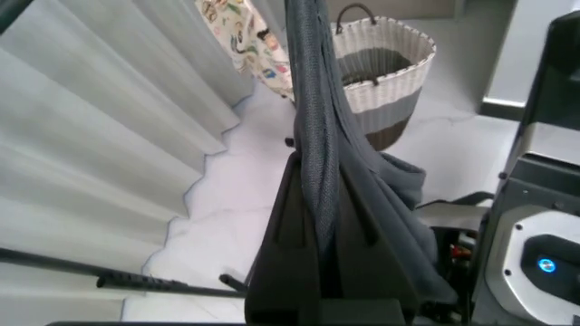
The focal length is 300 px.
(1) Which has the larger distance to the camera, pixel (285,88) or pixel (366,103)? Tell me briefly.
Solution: Of pixel (285,88) and pixel (366,103), the camera is farther from pixel (366,103).
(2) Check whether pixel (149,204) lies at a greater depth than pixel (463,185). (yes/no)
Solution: Yes
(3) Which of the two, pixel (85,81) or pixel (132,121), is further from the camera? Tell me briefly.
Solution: Of pixel (85,81) and pixel (132,121), the one sitting further away is pixel (132,121).
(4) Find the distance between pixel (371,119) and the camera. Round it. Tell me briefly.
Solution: The depth of pixel (371,119) is 42 inches.
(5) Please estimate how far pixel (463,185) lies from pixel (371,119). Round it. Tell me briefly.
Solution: The direct distance between pixel (463,185) and pixel (371,119) works out to 17 inches.
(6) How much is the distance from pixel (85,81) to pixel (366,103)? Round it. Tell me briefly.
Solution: The 3D distance between pixel (85,81) and pixel (366,103) comes to 38 inches.
